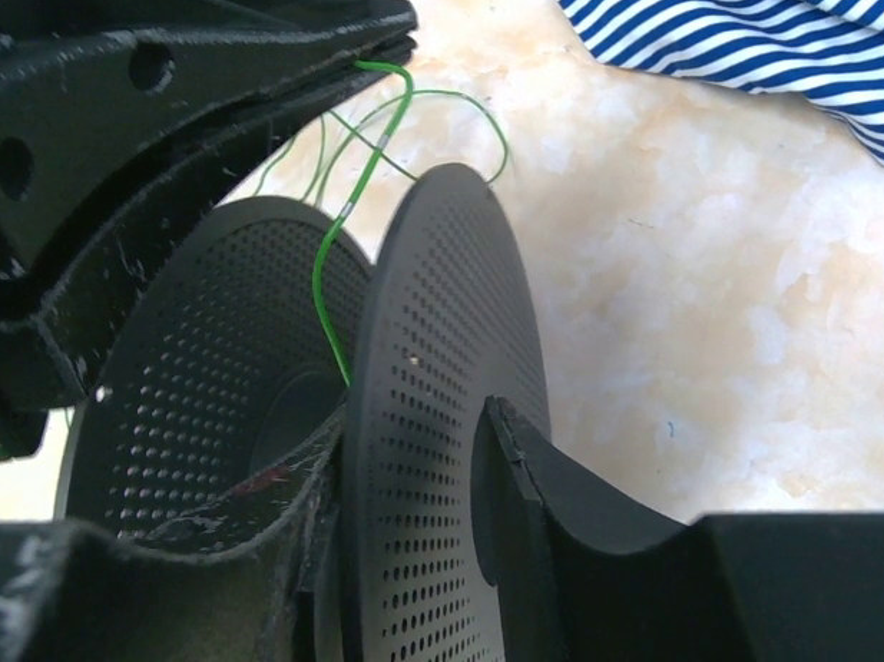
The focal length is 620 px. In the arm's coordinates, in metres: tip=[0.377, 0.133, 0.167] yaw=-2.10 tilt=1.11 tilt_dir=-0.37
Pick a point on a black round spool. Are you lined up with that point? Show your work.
Black round spool: pixel (449, 338)
Going straight down, the gripper lands at: (430, 407)
Gap right in the picture ~ 0.008 m
Gap up in the picture ~ 0.014 m
Picture right, in the arm's axes = (cos(yaw), sin(yaw)) = (cos(-2.10), sin(-2.10)) = (-0.505, -0.863)
Picture up, in the arm's axes = (-sin(yaw), cos(yaw)) = (0.863, -0.505)
Move = gap right * picture right + gap up * picture up = 0.008 * (-0.505, -0.863) + 0.014 * (0.863, -0.505) = (0.008, -0.014) m
Target = tip + move = (0.377, 0.133) + (0.008, -0.014) = (0.385, 0.119) m
Distance to move = sqrt(0.008**2 + (-0.014)**2) = 0.016 m
Lined up (within 0.02 m)? 0.016 < 0.02, so yes
